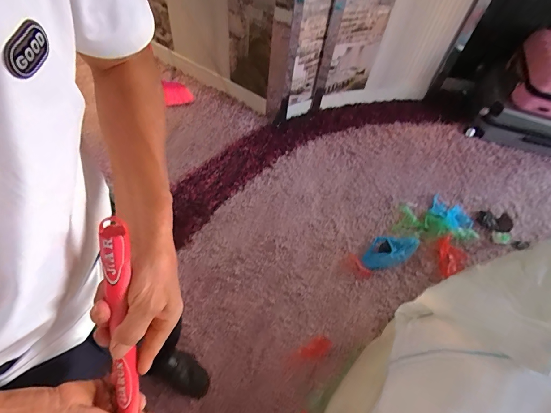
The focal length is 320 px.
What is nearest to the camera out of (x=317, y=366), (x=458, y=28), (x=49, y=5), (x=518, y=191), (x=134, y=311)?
(x=49, y=5)

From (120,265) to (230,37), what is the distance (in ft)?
5.360

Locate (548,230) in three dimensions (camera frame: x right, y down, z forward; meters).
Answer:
(1.209, 0.108, 1.427)

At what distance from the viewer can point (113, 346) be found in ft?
0.954

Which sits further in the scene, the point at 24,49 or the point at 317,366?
the point at 317,366

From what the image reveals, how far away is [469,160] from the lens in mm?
1663

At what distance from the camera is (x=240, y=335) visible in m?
1.127

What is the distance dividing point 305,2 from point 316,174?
756mm

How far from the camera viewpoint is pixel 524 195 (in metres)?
1.519

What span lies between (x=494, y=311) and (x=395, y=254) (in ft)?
2.022

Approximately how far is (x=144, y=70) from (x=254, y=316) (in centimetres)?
98.3

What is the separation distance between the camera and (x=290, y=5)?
4.956ft

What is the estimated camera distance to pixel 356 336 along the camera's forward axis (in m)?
1.139

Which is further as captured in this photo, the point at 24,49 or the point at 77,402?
the point at 77,402

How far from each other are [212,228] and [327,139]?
0.819m

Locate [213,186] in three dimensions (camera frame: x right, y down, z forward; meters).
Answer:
(-0.291, -0.095, 1.503)

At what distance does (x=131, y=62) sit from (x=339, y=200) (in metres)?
1.256

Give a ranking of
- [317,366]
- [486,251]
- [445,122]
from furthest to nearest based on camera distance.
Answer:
[445,122] → [486,251] → [317,366]

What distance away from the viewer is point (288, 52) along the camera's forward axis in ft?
5.823

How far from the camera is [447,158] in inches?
66.15

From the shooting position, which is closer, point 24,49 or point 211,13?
point 24,49

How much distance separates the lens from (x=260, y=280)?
1.249 meters

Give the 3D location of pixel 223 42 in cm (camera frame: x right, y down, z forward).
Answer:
(-26.7, -84.4, 166.5)
